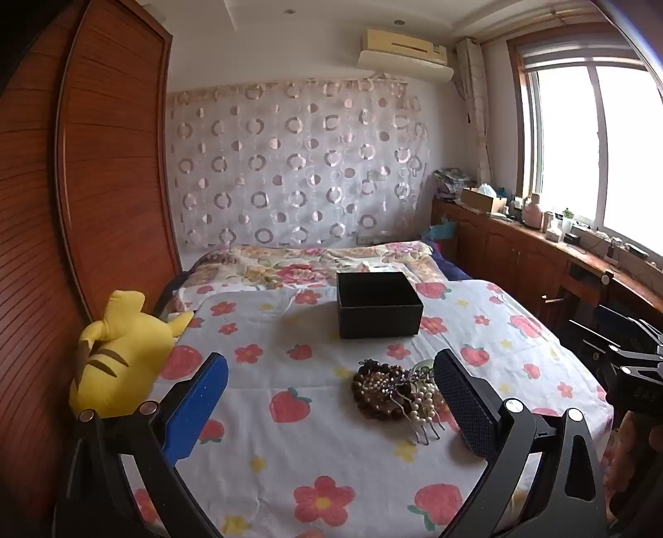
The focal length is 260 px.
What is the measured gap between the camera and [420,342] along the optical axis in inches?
14.70

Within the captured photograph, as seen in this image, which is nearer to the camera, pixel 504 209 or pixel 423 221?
pixel 504 209

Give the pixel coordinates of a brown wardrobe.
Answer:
(111, 166)

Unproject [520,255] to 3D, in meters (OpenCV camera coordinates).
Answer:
(1.185, -0.160, 1.268)

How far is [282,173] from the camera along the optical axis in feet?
6.43

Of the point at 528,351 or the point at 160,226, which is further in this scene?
the point at 160,226

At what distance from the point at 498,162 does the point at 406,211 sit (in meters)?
1.01

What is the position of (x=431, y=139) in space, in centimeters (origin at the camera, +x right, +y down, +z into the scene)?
(93.0, -132.4, 197.4)

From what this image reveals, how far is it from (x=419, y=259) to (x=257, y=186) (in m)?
1.43

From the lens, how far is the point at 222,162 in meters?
1.82

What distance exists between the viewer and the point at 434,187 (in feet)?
7.16

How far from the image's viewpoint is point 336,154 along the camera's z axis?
1.96 meters

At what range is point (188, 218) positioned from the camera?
1.97m

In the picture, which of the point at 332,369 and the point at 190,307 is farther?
the point at 190,307

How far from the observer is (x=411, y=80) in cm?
170.6

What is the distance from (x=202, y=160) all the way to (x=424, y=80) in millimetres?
2136

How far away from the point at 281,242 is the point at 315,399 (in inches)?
80.27

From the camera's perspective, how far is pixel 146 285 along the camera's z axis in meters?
0.89

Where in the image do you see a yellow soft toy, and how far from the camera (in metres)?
(119, 352), 0.441 metres
